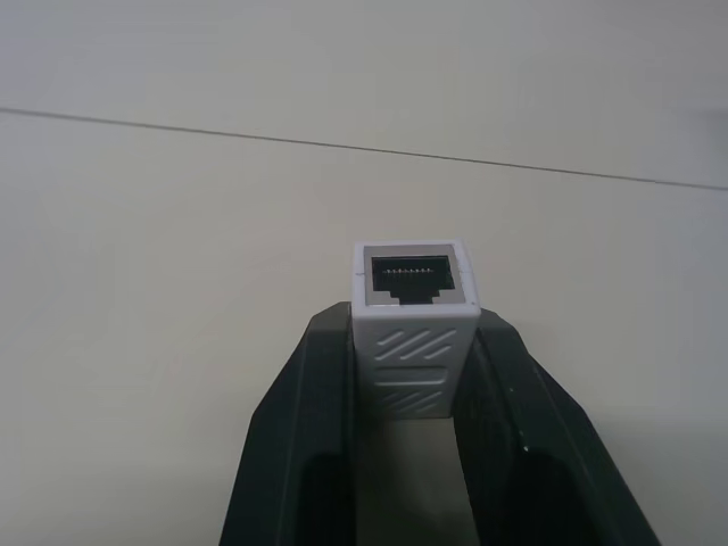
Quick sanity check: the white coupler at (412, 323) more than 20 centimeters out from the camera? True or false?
False.
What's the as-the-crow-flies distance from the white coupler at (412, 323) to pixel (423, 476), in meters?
Somewhere around 0.034 meters.
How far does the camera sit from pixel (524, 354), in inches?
It's 2.8 inches away.
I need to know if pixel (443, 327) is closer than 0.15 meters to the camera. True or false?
True.
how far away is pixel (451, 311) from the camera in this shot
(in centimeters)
Around 7.1 centimeters.
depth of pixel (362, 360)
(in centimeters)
That's 7.8 centimeters.
